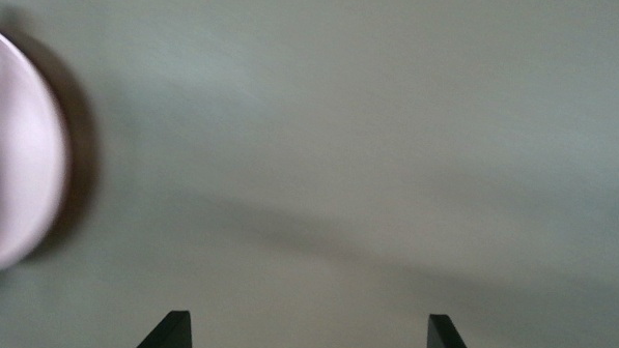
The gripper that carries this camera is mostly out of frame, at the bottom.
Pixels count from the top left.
Query: How much should the hand move in the plane at right angles to the fingers to point right at the pale pink plate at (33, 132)? Measure in centimetres. Round it. Answer in JSON. Count right and down as positive.
Result: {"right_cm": -23, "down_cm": -9}
Query: Forward distance along the approach axis, fingertips to the pale pink plate? Measure in centimetres. Round it. Answer in JSON.
Result: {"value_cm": 15}
